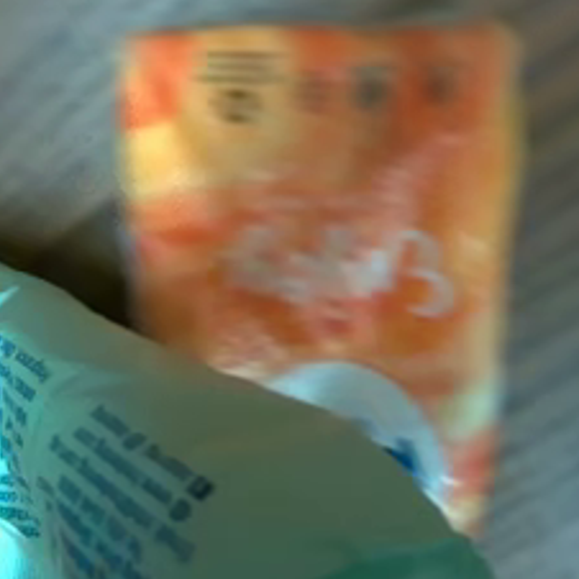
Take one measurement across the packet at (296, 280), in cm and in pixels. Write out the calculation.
Real size ≈ 5.5 cm
Opposite edges: (136, 282), (505, 278)
Apparent size = √((505 - 136)² + (282 - 278)²) = 369 px
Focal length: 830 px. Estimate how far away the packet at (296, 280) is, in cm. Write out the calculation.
Distance = focal length × real size / apparent size = 830 × 5.5 / 369 = 12.4 cm
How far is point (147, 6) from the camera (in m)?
0.132
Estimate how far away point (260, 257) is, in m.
0.122
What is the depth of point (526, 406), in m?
0.147
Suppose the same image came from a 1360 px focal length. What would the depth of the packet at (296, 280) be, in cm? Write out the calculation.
Distance = focal length × real size / apparent size = 1360 × 5.5 / 369 = 20.3 cm
